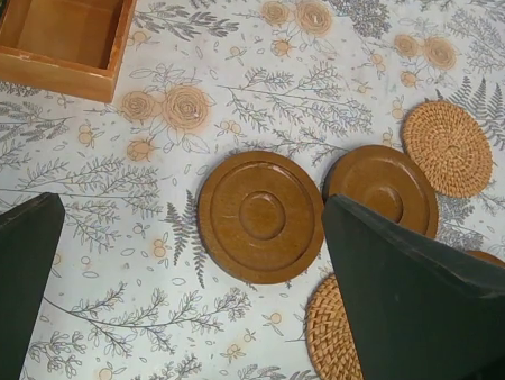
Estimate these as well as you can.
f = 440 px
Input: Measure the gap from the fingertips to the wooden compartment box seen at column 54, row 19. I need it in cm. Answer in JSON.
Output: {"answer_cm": 29.1}
